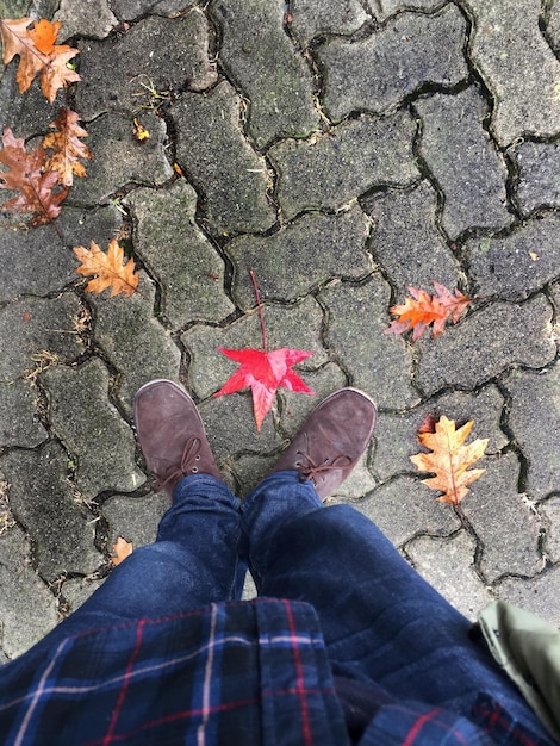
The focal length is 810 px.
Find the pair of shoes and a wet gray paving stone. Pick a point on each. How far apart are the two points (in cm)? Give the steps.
Pair of shoes: pixel (304, 455), depth ≈ 107.8 cm
Wet gray paving stone: pixel (222, 161), depth ≈ 105.2 cm
Gap across the image ≈ 40.2 cm
Depth gap = 107.8 - 105.2 = 2.6 cm
Distance = √(gap across the image² + depth gap²) = √(40.2² + 2.6²) = 40.3 cm
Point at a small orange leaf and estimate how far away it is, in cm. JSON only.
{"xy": [449, 459], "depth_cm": 109.1}
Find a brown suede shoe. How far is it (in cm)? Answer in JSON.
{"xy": [172, 434], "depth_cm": 107.7}
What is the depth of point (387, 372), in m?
1.080
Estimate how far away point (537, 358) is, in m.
1.076
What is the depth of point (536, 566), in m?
1.119
